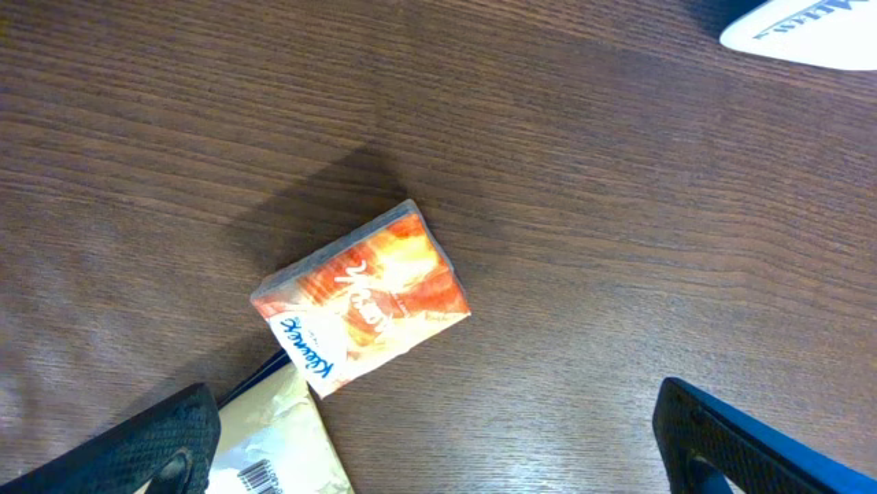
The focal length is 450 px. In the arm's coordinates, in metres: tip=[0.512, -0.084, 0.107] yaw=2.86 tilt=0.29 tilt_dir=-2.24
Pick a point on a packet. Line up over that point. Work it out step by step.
Packet: pixel (370, 295)
Where the gripper would land: (413, 294)
Offset right in the image ≈ -0.017 m
Offset up in the image ≈ 0.000 m
Image right, in the arm's axes = (cos(yaw), sin(yaw)) = (cos(2.86), sin(2.86)) = (-0.961, 0.278)
Image up, in the arm's axes = (-sin(yaw), cos(yaw)) = (-0.278, -0.961)
Move = offset right * image right + offset up * image up = -0.017 * (-0.961, 0.278) + 0.000 * (-0.278, -0.961) = (0.016, -0.005) m
Goal = tip + move = (0.512, -0.084) + (0.016, -0.005) = (0.528, -0.089) m
Length of the move = sqrt(0.016^2 + (-0.005)^2) = 0.017 m
Lined up to begin with (within 0.02 m)? 0.017 < 0.02, so yes
